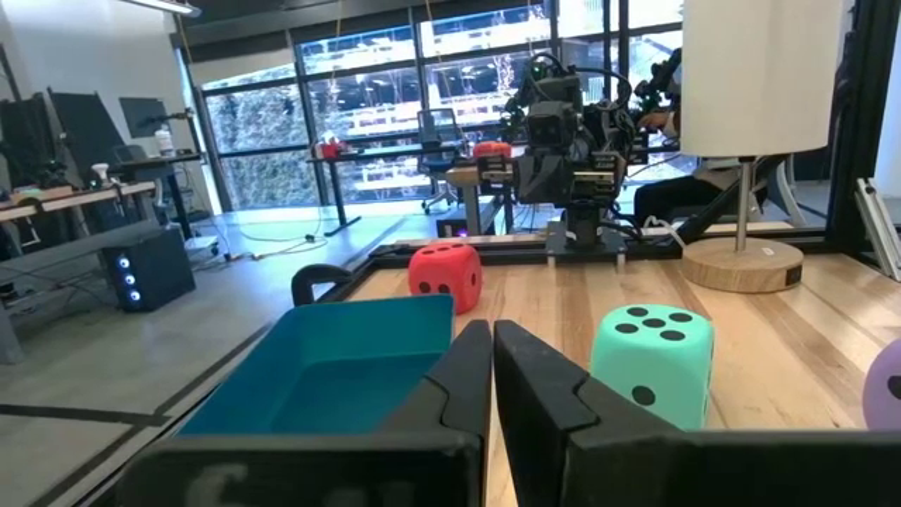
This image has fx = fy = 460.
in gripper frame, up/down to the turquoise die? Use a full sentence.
In the end effector frame, the vertical misalignment between the approach axis and the turquoise die is 12.1 centimetres down.
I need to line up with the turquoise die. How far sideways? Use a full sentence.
The left/right displacement of the turquoise die relative to the tool tip is 13.2 centimetres right.
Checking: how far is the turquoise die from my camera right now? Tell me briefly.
The scene depth at the turquoise die is 32.7 centimetres.
